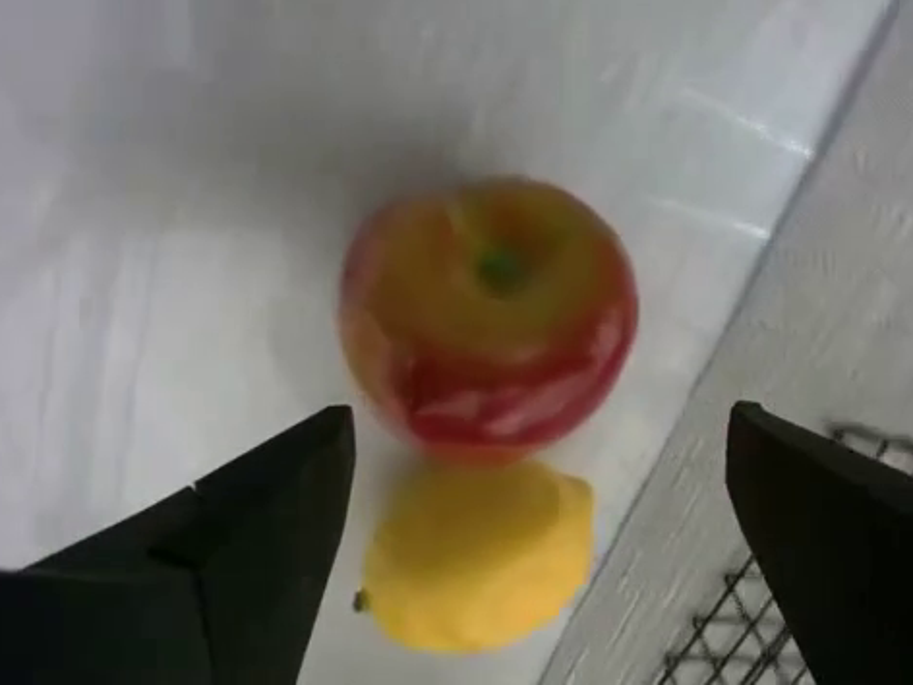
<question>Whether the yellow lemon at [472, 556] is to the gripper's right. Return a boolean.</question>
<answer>False</answer>
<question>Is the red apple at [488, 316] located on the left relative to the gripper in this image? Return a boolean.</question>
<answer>True</answer>
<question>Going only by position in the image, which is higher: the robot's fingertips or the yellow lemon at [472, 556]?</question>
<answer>The robot's fingertips.</answer>
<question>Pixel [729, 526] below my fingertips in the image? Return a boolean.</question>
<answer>True.</answer>
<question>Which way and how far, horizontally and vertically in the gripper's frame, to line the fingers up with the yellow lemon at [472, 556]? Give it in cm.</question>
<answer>1.6 centimeters left, 5.6 centimeters down.</answer>
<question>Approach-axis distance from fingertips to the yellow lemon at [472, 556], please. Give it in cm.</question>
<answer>~3.8 centimeters.</answer>
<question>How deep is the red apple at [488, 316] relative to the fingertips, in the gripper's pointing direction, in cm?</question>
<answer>~1.7 centimeters.</answer>
